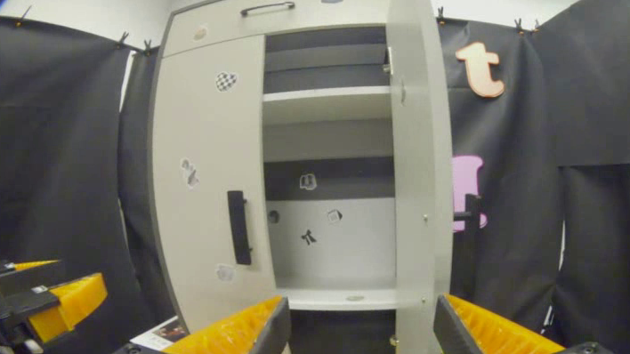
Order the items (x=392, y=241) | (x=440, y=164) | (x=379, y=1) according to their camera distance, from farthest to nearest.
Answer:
(x=392, y=241) → (x=379, y=1) → (x=440, y=164)

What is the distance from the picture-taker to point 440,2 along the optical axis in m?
1.065

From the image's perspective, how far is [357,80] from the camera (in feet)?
2.556

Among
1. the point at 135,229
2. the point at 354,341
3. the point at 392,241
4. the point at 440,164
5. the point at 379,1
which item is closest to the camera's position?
the point at 440,164

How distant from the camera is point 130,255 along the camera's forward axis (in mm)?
1015

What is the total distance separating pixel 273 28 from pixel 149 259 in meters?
1.154

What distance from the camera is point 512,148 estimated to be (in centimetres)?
96.3

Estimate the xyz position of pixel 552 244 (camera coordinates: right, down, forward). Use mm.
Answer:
(1011, 322, 884)

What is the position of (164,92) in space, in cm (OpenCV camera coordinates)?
(-33.8, -21.0, 54.3)

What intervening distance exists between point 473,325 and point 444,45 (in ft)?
4.190

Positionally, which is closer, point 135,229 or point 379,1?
point 379,1

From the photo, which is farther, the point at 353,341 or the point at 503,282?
the point at 503,282

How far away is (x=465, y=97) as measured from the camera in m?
0.995

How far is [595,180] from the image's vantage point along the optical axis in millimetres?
695

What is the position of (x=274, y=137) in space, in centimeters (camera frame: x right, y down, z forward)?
(-12.6, -13.7, 86.2)

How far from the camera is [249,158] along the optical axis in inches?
20.21

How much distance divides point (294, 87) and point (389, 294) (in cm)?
68.8

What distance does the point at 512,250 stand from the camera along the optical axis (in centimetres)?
93.2

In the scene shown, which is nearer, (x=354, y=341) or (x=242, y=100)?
(x=242, y=100)

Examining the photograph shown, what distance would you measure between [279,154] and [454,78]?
2.567 feet

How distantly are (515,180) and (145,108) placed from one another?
1.637 m

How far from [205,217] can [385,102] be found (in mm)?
440

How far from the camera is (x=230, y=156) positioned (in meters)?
0.519
